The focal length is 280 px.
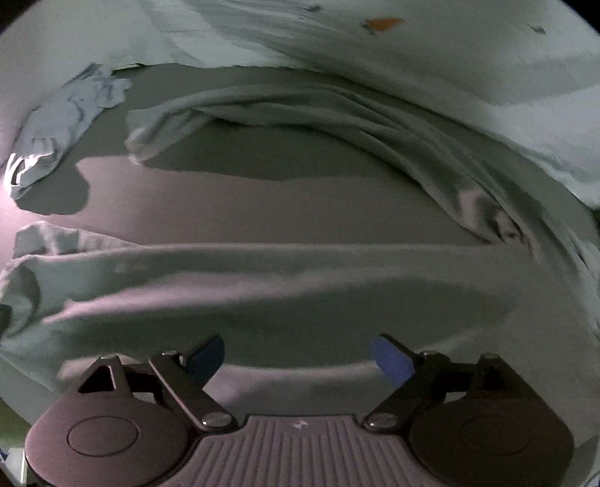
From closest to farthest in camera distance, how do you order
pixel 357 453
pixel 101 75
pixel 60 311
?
pixel 357 453, pixel 60 311, pixel 101 75

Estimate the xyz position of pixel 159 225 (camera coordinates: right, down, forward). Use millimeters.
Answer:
(-148, -45, 267)

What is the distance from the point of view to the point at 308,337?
231mm

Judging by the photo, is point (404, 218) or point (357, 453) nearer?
point (357, 453)

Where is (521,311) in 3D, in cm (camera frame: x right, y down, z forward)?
(27.2, 5.3, 26.5)

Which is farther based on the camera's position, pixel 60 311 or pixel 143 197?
pixel 143 197

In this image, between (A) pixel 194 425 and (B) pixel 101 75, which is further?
(B) pixel 101 75

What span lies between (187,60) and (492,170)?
65.5 cm

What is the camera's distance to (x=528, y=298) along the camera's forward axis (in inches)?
10.81

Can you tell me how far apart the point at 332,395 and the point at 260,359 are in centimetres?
6.6

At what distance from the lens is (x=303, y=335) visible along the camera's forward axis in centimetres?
23.1

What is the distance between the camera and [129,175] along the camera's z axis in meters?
0.299

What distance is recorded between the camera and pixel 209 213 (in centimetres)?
27.9

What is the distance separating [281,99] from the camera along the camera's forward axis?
1.219 feet

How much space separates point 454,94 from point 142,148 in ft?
1.815

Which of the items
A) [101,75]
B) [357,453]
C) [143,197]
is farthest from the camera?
[101,75]

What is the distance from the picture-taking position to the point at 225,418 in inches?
2.40

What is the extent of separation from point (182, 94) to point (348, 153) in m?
0.326

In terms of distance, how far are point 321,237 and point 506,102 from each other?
20.78 inches

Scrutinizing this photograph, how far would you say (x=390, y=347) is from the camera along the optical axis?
4.57 inches

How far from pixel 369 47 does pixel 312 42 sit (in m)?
0.105

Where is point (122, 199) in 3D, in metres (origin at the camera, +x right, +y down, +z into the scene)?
(-0.211, -0.082, 0.280)

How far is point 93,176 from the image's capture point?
0.298 m
